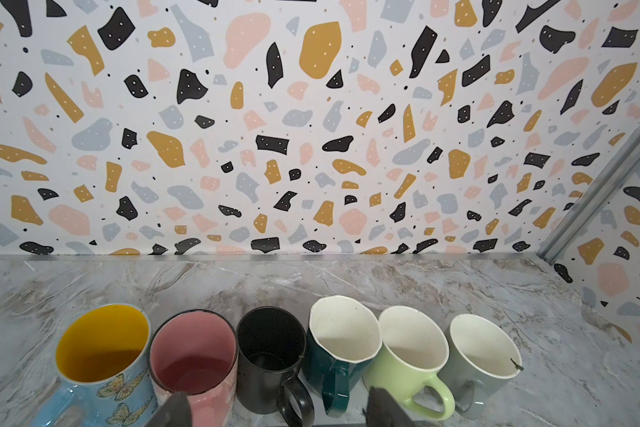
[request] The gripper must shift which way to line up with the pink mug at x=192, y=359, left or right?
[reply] Looks like left.
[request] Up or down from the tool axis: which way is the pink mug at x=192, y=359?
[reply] Go down.
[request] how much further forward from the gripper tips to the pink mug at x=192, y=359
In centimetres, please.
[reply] Approximately 20.4 cm.
